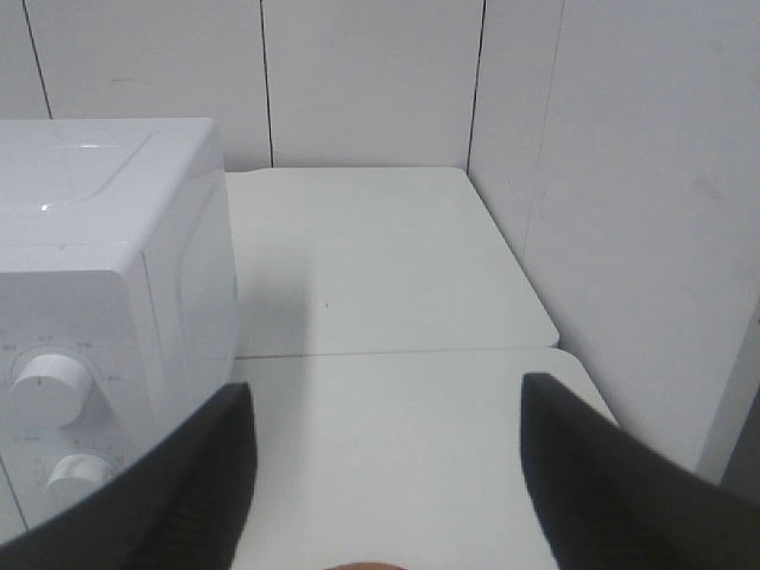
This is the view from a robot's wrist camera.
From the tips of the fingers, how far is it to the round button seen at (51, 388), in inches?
10.2 inches
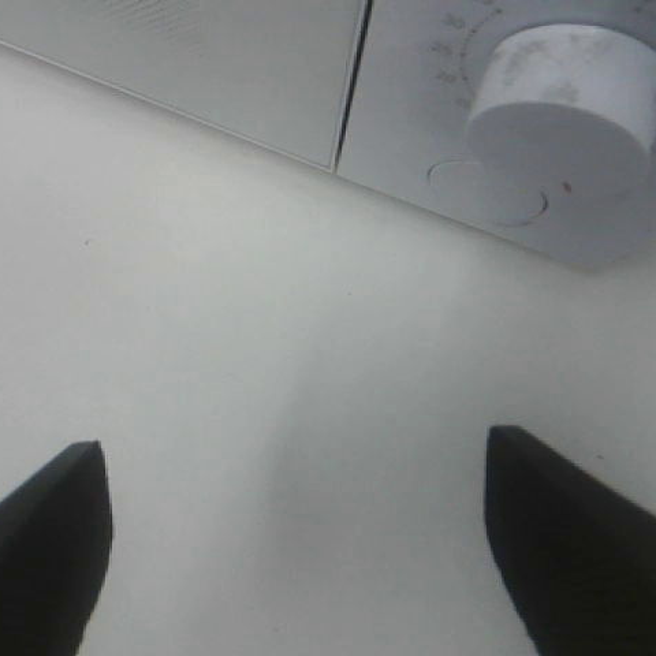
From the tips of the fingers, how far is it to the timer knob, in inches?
3.2 inches
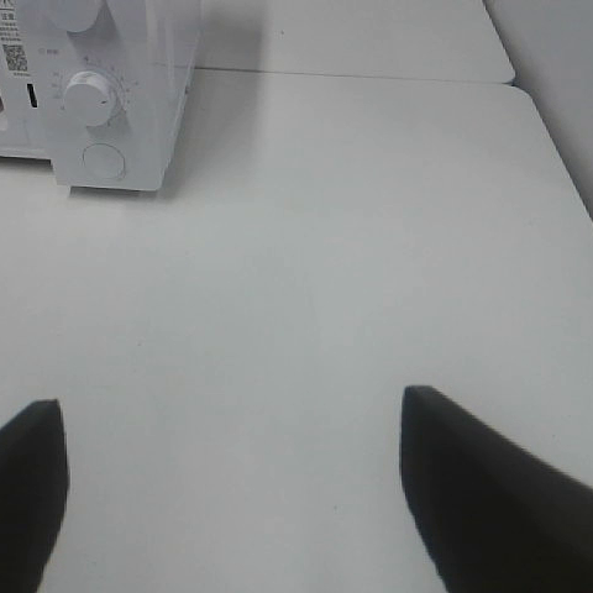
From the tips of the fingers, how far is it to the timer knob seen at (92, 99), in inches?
15.0 inches
